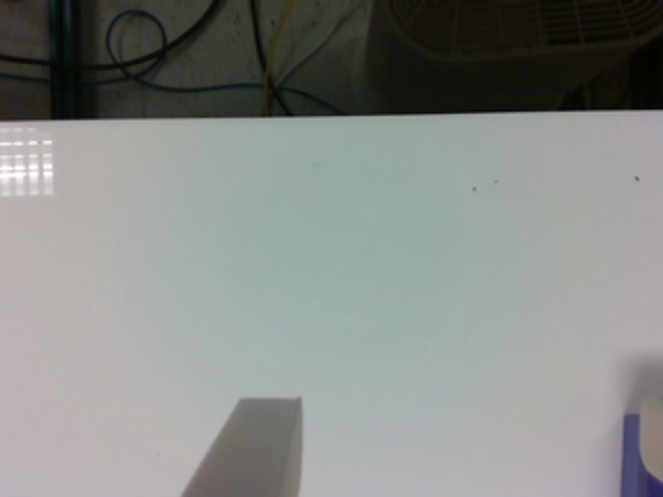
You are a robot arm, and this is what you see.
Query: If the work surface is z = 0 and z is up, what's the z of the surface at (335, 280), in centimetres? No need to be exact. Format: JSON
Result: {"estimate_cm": 0}
